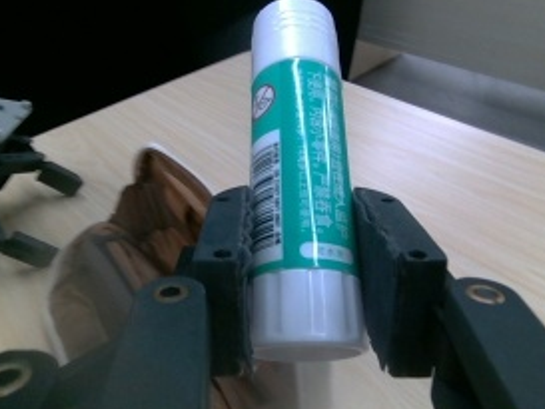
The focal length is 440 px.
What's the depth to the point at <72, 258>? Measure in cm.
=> 31.1 cm
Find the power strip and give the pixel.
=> No power strip visible
